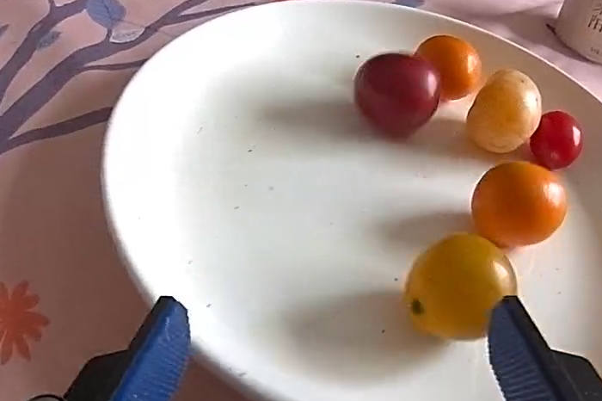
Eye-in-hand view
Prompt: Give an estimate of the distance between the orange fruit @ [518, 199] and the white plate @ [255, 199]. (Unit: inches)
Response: roughly 4 inches

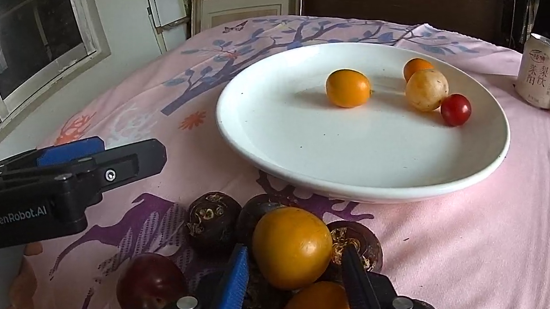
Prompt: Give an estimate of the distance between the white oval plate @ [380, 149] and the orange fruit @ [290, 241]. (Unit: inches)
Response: roughly 5 inches

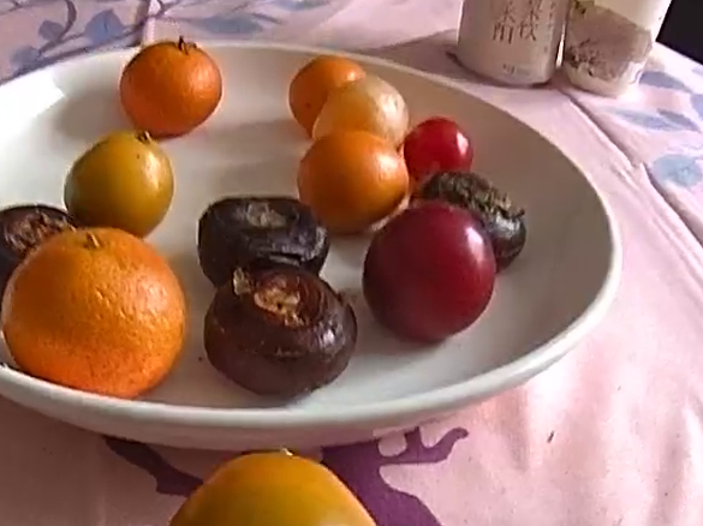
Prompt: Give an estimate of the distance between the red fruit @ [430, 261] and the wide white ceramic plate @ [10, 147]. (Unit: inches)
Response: roughly 7 inches

